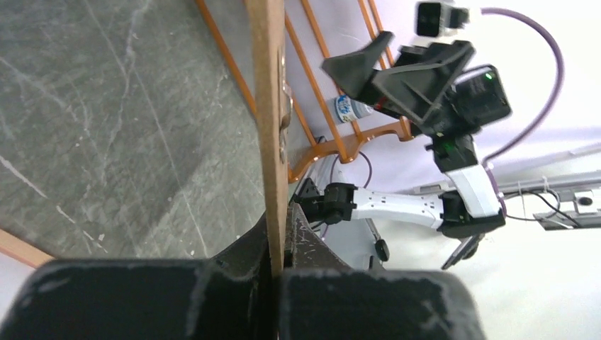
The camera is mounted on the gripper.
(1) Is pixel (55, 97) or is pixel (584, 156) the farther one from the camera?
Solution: Pixel (584, 156).
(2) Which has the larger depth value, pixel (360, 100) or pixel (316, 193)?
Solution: Pixel (316, 193).
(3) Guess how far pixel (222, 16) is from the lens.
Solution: 26.0 in.
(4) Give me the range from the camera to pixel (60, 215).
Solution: 14.1 in.
